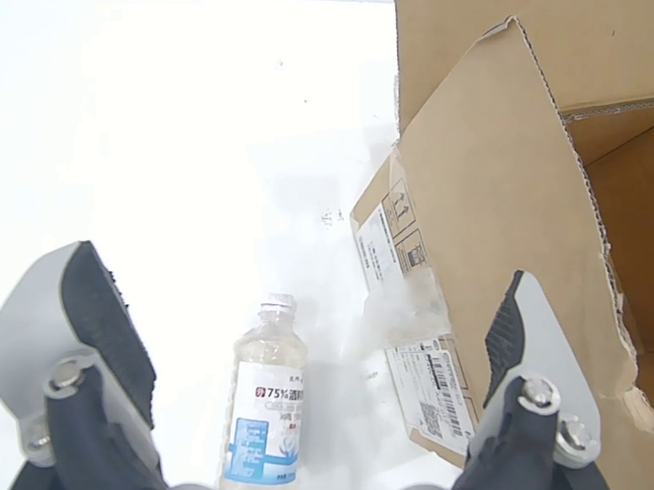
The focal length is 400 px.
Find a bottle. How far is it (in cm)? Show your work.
Pixel: (259, 454)
Endpoints: (229, 398), (301, 405)
Span in pixels = √((301 − 229)² + (405 − 398)²) = 72 px
True span ≈ 5.8 cm
Depth = focal length × true span / span in pixels = 400 × 5.8 / 72 = 32.2 cm
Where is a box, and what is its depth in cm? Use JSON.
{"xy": [645, 204], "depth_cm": 38.5}
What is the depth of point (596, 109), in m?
0.301
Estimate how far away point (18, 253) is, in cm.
37.4
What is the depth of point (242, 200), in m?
0.418
